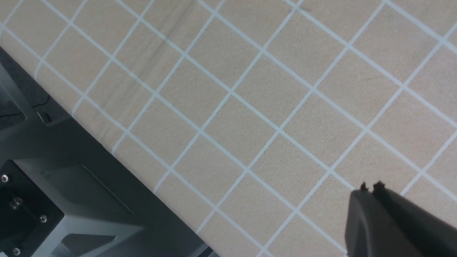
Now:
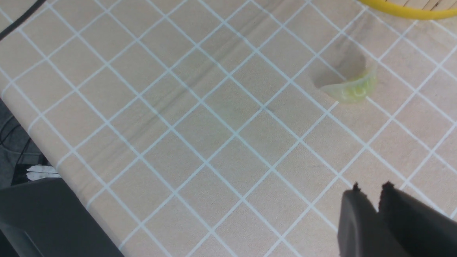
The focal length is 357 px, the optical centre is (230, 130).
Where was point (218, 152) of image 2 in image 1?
[244, 76]
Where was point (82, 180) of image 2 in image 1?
[101, 127]
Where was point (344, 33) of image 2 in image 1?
out of view
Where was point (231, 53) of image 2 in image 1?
out of view
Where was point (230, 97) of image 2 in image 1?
[251, 1]
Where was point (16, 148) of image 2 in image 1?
hidden
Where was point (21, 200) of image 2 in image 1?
[73, 134]
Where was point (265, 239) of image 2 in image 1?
[310, 173]
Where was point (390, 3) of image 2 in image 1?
out of view
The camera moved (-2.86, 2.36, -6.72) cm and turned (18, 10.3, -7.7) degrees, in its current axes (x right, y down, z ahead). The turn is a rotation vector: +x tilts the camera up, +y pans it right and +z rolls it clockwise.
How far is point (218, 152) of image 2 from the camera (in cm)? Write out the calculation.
Match in image 1: (244, 76)
Lens distortion: small
Without the rotation = (244, 76) rotated by (-18, -10.3, 7.7) degrees = (179, 187)
Parallax in x = 179 - 218 = -39 px
Pixels from centre = 179 - 230 = -51 px
Depth = (focal length · move right - pixels from centre · move ahead) / parallax = (357 · (-2.86) - (-51) · (-6.72)) / (-39) = (-1021.02 - 342.72) / (-39) = -1363.74 / (-39) = 35.0 cm
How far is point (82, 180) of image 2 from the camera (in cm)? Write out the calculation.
Match in image 1: (101, 127)
Lens distortion: small
Without the rotation = (101, 127) rotated by (-18, -10.3, 7.7) degrees = (8, 223)
Parallax in x = 8 - 82 = -74 px
Pixels from centre = 8 - 230 = -222 px
Depth = (focal length · move right - pixels from centre · move ahead) / parallax = (357 · (-2.86) - (-222) · (-6.72)) / (-74) = (-1021.02 - 1491.84) / (-74) = -2512.86 / (-74) = 34.0 cm
